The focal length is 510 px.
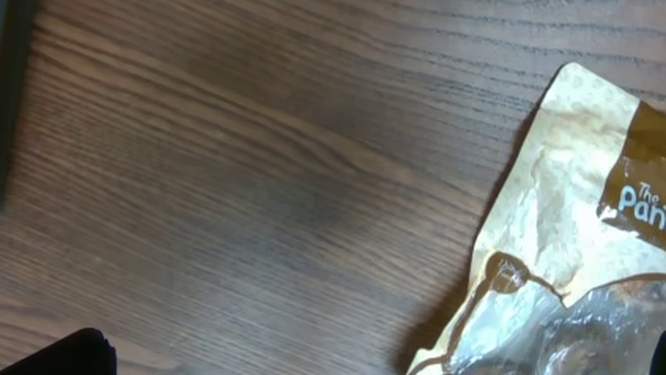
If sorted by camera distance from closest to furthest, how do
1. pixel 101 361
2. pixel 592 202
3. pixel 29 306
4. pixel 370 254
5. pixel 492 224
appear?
pixel 101 361 → pixel 592 202 → pixel 492 224 → pixel 370 254 → pixel 29 306

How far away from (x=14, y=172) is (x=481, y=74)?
0.25 metres

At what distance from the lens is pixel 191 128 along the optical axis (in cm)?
27.0

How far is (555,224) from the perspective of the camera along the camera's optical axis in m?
0.24

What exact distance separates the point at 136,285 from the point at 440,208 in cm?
17.6

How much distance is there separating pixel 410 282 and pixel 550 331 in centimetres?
7.7

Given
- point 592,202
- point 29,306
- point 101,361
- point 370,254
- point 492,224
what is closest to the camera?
point 101,361

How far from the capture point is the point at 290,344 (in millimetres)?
299

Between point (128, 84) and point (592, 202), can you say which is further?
point (128, 84)

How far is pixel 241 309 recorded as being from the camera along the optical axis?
297 mm

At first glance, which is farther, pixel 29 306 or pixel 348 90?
pixel 29 306

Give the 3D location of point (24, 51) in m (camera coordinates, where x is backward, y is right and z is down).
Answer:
(-0.264, -0.152, -0.068)

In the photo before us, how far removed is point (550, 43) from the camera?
0.24m

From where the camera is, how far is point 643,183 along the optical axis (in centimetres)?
23.8

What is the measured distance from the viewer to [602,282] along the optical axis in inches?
9.57

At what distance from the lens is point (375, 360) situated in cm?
29.6

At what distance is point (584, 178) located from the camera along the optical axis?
0.24 metres

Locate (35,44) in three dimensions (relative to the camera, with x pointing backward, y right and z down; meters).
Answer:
(-0.267, -0.149, -0.072)

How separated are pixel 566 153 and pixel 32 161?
10.91 inches

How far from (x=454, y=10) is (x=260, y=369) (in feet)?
0.74

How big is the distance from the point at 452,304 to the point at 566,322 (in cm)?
6.0

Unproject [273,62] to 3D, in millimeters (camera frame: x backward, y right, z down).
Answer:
(-257, -29, -62)

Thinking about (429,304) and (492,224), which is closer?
(492,224)
